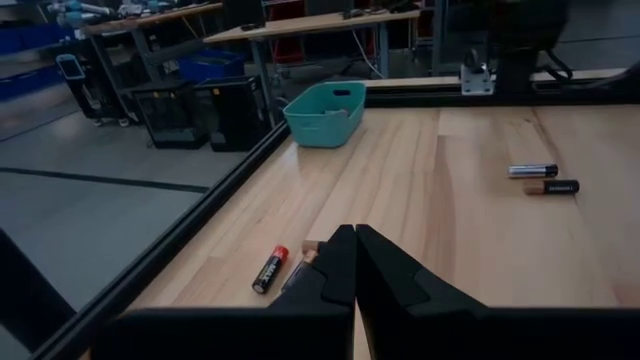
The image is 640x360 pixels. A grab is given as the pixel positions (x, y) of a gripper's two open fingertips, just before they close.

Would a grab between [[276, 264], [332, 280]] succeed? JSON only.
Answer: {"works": false, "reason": "finger_hits_object"}

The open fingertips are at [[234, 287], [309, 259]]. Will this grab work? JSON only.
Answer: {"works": false, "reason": "blocked"}

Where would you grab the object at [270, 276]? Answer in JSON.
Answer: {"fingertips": [[257, 268], [289, 276]]}

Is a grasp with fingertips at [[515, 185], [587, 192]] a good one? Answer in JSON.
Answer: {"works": true}

